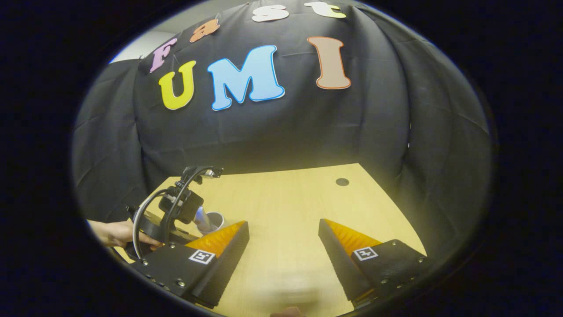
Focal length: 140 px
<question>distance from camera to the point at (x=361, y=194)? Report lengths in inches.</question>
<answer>17 in.</answer>
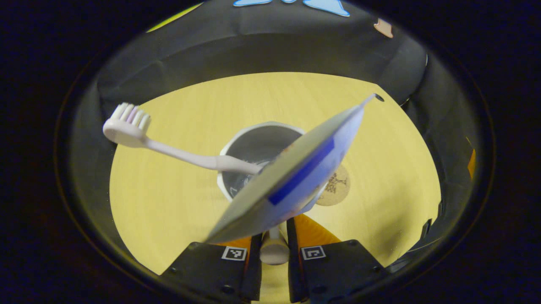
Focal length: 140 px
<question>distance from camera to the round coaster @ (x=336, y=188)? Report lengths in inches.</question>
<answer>9 in.</answer>
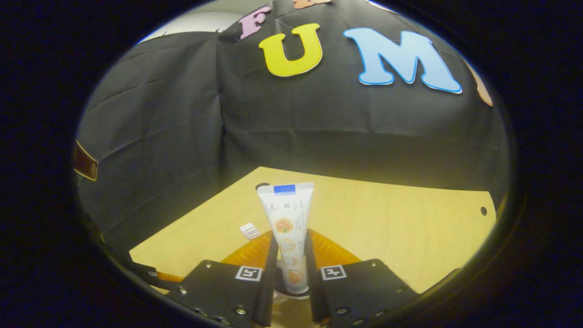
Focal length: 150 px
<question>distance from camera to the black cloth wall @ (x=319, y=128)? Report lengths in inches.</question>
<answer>21 in.</answer>
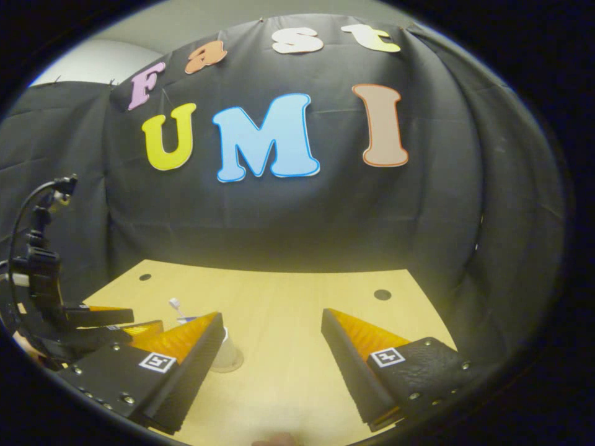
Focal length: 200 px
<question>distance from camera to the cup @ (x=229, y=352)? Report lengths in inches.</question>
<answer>12 in.</answer>
